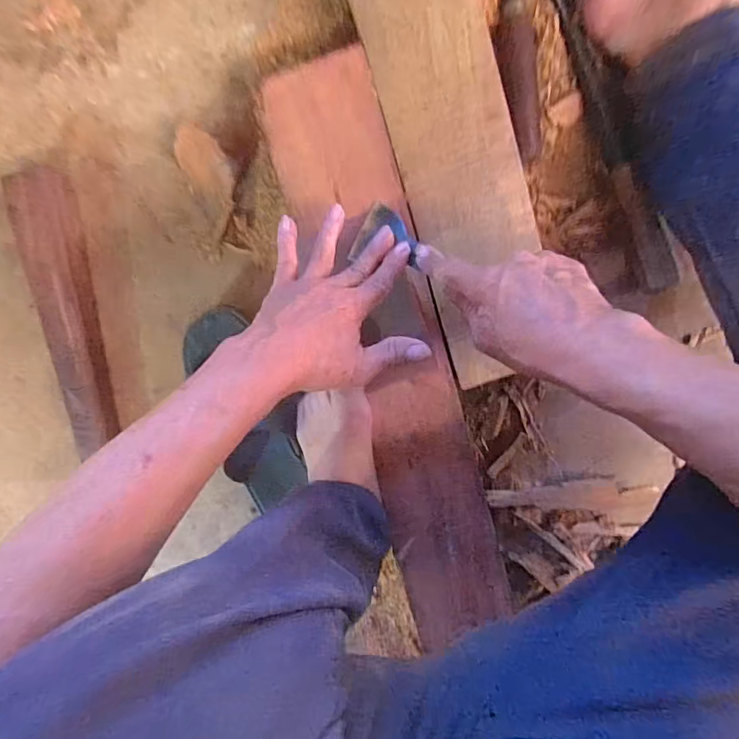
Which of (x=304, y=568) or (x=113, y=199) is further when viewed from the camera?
(x=113, y=199)

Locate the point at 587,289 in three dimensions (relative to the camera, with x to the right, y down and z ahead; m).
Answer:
(0.141, -0.052, 0.315)

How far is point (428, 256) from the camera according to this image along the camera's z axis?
392mm

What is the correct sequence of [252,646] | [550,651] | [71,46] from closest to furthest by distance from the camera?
[252,646] < [550,651] < [71,46]

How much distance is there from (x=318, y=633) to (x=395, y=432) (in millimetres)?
223

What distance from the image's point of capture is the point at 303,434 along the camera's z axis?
47.1 centimetres

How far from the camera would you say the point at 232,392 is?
11.50 inches

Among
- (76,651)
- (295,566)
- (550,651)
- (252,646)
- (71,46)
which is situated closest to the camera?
(76,651)

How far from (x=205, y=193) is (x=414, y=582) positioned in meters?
0.458

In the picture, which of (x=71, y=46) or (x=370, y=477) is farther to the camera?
(x=71, y=46)

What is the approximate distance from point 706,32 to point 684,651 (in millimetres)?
468

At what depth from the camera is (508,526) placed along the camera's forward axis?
1.724 ft

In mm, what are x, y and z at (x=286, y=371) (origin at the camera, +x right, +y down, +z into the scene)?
(-56, 2, 318)

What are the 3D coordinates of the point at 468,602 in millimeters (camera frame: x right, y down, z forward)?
(97, 230, 468)

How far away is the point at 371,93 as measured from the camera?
16.17 inches

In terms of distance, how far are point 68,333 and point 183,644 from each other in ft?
1.429

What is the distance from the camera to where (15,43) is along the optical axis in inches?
19.95

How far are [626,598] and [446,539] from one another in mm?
156

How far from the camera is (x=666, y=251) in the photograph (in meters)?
0.453

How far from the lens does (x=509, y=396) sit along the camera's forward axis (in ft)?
1.675

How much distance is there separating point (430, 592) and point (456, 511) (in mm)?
93

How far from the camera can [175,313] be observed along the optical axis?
0.531 meters

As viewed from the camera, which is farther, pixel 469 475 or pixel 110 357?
pixel 110 357
